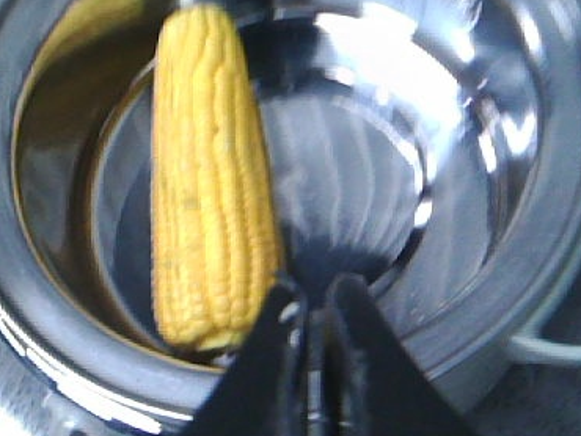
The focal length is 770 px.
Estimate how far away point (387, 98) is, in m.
0.38
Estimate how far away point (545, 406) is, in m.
0.35
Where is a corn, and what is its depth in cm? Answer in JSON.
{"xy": [217, 251], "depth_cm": 29.6}
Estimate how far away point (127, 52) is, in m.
0.36
